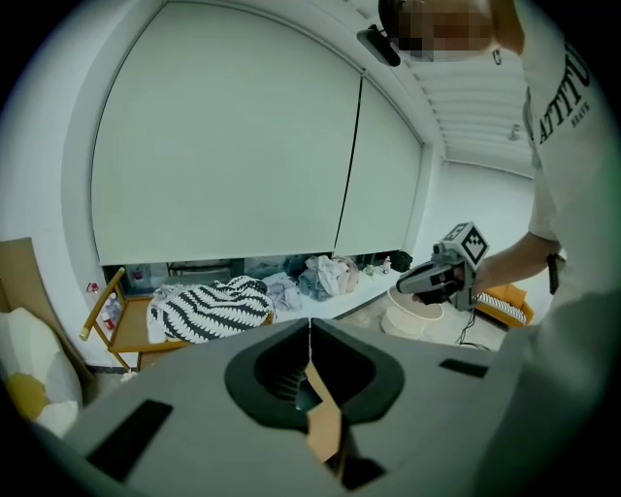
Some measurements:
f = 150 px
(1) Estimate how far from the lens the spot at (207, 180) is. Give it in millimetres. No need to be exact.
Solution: 639
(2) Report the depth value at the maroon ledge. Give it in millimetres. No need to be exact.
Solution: not visible
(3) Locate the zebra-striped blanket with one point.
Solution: (212, 305)
